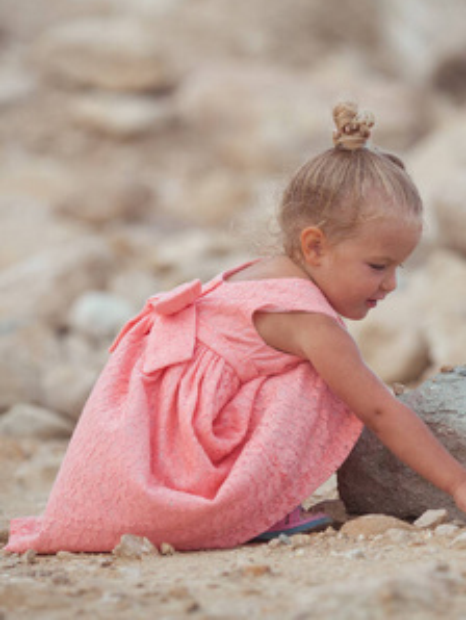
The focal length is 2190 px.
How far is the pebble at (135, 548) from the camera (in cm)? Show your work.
Endpoints: (111, 550), (158, 553)
True span ≈ 12.9 cm
Span in the image = sqrt((158 - 111)^2 + (553 - 550)^2) = 47 px
Depth = focal length * true span / span in the image = 2190 * 12.9 / 47 = 601.1 cm
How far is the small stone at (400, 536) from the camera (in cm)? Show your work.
Endpoints: (384, 535), (412, 535)
True span ≈ 7.8 cm
Span in the image = 412 - 384 = 28 px
Depth = focal length * true span / span in the image = 2190 * 7.8 / 28 = 610.1 cm
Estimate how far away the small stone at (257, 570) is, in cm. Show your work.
Endpoints: (240, 570), (271, 570)
True span ≈ 7.3 cm
Span in the image = 271 - 240 = 31 px
Depth = focal length * true span / span in the image = 2190 * 7.3 / 31 = 515.7 cm
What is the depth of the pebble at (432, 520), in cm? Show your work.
Endpoints: (415, 527), (447, 510)
True span ≈ 10.0 cm
Span in the image = sqrt((447 - 415)^2 + (527 - 510)^2) = 36 px
Depth = focal length * true span / span in the image = 2190 * 10.0 / 36 = 608.3 cm
